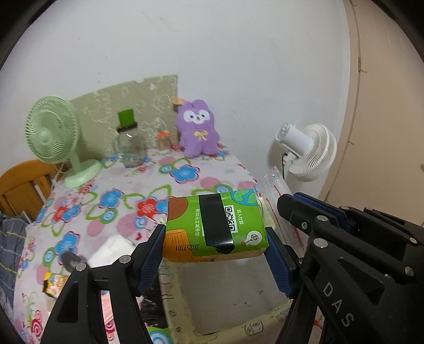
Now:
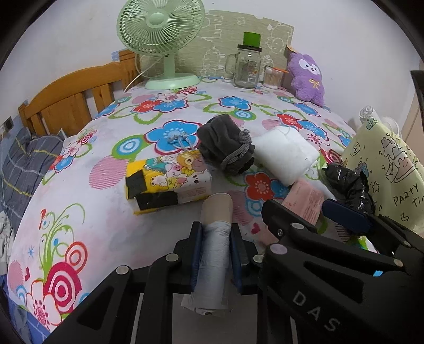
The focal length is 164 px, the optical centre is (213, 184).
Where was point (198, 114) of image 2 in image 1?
[81, 223]
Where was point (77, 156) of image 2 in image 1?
[29, 260]
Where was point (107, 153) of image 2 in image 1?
[41, 262]
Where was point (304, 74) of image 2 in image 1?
[188, 129]
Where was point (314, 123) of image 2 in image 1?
[177, 197]
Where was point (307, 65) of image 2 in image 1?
[191, 116]
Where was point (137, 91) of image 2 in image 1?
[59, 190]
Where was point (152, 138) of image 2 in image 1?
[57, 250]
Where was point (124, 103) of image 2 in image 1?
[49, 207]
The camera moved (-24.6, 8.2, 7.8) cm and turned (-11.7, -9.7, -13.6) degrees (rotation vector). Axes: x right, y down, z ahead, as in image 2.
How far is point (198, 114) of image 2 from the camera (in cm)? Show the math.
Match in image 1: (81, 223)
Lens distortion: too large to triangulate
Depth ≈ 27.2 cm
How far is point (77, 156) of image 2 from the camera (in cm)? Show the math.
Match in image 1: (29, 260)
Lens distortion: too large to triangulate
Depth ≈ 18.6 cm
